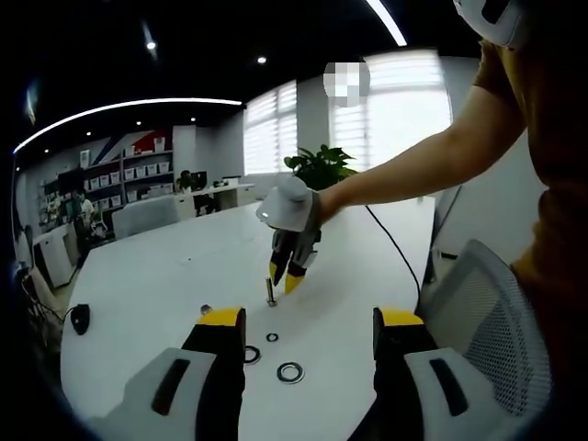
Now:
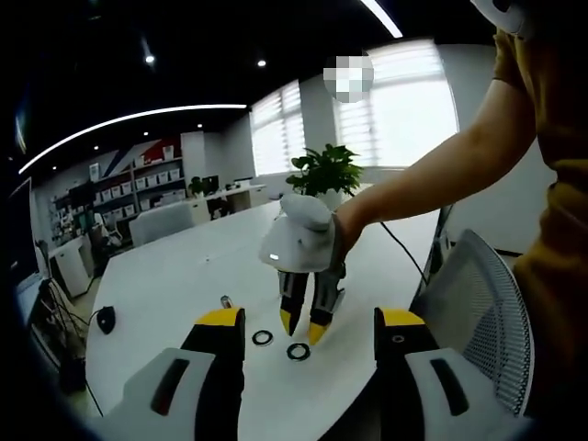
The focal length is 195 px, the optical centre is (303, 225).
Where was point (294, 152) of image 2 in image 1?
[285, 153]
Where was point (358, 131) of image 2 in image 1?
[353, 136]
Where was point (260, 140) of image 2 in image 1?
[252, 138]
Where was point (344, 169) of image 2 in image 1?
[338, 172]
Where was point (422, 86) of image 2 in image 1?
[420, 96]
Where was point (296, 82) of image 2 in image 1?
[293, 82]
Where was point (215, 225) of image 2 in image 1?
[200, 222]
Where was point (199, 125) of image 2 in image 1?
[193, 119]
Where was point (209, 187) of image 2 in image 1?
[196, 183]
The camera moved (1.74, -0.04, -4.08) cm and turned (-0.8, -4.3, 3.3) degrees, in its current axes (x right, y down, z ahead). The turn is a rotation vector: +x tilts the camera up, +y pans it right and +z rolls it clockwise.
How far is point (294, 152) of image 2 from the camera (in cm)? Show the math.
Same point in image 1: (285, 153)
Lens distortion: small
With the camera's turn undone = (285, 153) rotated by (0.8, 4.3, -3.3) degrees = (295, 151)
Disparity in x = 295 - 294 = 1 px, too small to triangulate
Depth by eye: about 325.3 cm
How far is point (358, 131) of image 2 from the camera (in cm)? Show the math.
Same point in image 1: (353, 136)
Lens distortion: too large to triangulate
Depth by eye: about 233.8 cm
